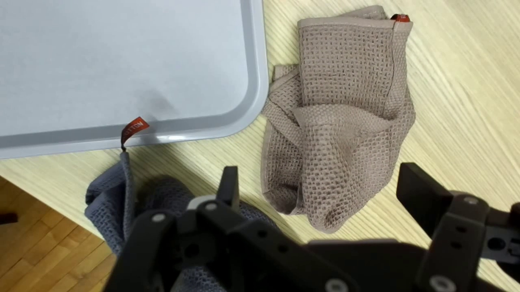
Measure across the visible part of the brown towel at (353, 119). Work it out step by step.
True size ≈ 14.3 cm
Endpoints: (269, 90), (405, 138)
Size in the image = √((405 - 269)² + (138 - 90)²) = 144 px
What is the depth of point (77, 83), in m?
0.292
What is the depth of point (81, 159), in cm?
32.1
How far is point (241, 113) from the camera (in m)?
0.300
